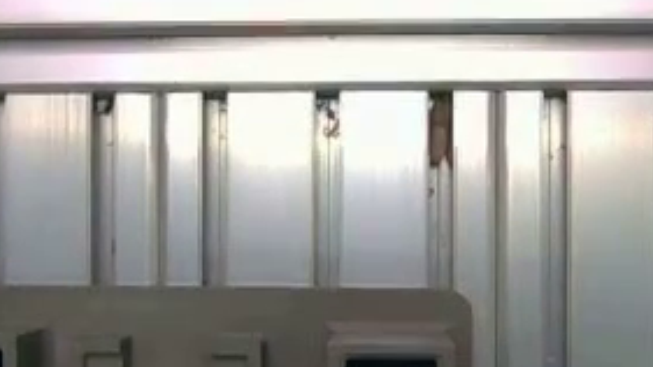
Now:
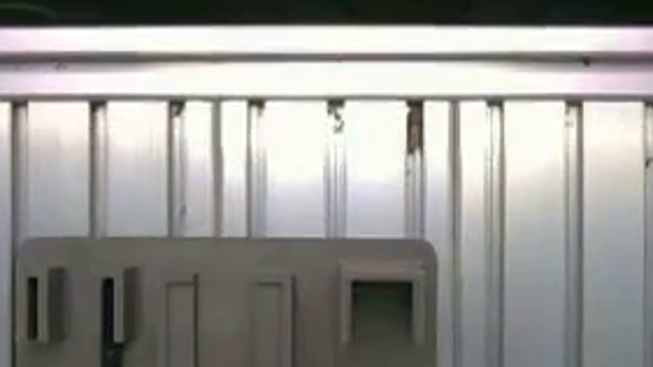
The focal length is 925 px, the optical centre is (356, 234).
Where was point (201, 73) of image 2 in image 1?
[141, 54]
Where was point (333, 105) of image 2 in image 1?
[324, 98]
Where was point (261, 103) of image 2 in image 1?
[222, 95]
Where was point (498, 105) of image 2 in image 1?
[560, 97]
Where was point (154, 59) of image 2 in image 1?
[78, 35]
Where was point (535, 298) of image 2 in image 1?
out of view
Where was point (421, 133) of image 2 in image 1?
[449, 137]
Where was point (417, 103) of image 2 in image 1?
[443, 94]
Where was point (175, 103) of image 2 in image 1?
[101, 96]
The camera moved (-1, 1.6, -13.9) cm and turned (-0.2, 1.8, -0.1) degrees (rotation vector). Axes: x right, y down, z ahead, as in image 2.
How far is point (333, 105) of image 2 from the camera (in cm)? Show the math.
In image 1: (324, 98)
Lens distortion: small
With the camera's turn undone = (324, 98) rotated by (0.2, -1.8, 0.1) degrees = (295, 94)
Shift in x = 295 − 333 = -38 px
Pixels from centre = 295 − 356 = -61 px
Depth = (focal length × move right − pixels from centre × move ahead) ÷ shift = (925 × (-1) − (-61) × (-13.9)) ÷ (-38) = (-925 − 847.9) ÷ (-38) = -1772.9 ÷ (-38) = 46.7 cm
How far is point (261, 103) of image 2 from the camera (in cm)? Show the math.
In image 1: (222, 95)
Lens distortion: small
With the camera's turn undone = (222, 95) rotated by (0.2, -1.8, 0.1) degrees = (192, 91)
Shift in x = 192 − 261 = -69 px
Pixels from centre = 192 − 356 = -164 px
Depth = (focal length × move right − pixels from centre × move ahead) ÷ shift = (925 × (-1) − (-164) × (-13.9)) ÷ (-69) = (-925 − 2279.6) ÷ (-69) = -3204.6 ÷ (-69) = 46.4 cm
